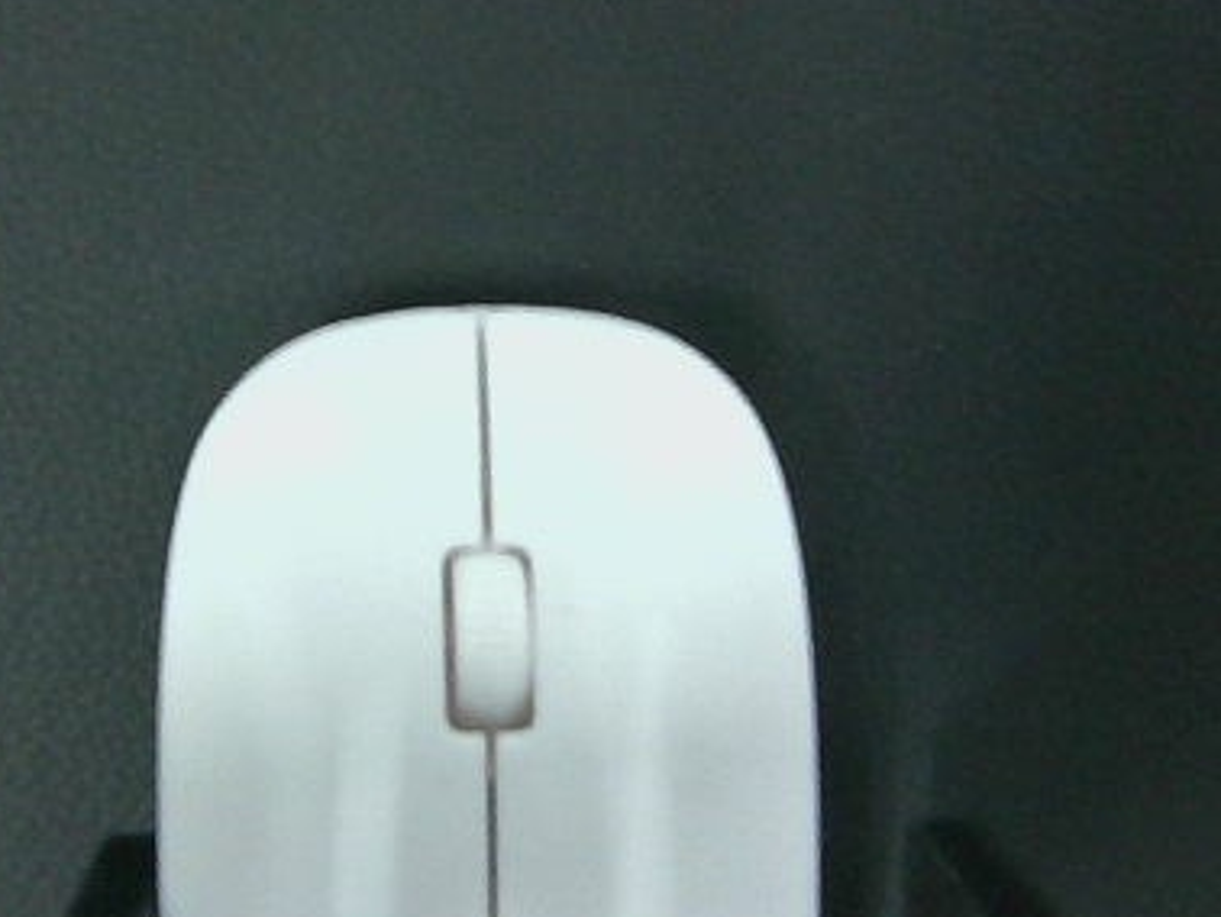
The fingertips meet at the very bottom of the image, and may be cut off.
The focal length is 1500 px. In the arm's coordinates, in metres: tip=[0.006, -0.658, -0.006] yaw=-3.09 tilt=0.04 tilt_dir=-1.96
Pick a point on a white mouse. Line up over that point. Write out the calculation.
White mouse: at (489, 815)
Where the gripper would land: (537, 886)
Error right in the picture ≈ -0.006 m
Error up in the picture ≈ 0.019 m
Picture right, in the arm's axes = (cos(yaw), sin(yaw)) = (cos(-3.09), sin(-3.09)) = (-0.999, -0.052)
Picture up, in the arm's axes = (-sin(yaw), cos(yaw)) = (0.052, -0.999)
Move = error right × picture right + error up × picture up = -0.006 × (-0.999, -0.052) + 0.019 × (0.052, -0.999) = (0.007, -0.019) m
New position = tip + move = (0.006, -0.658) + (0.007, -0.019) = (0.013, -0.677) m
Length of the move = √(0.007² + (-0.019)²) = 0.02025 m
Lined up to begin with (within 0.02 m)? 0.02025 ≥ 0.02, so no
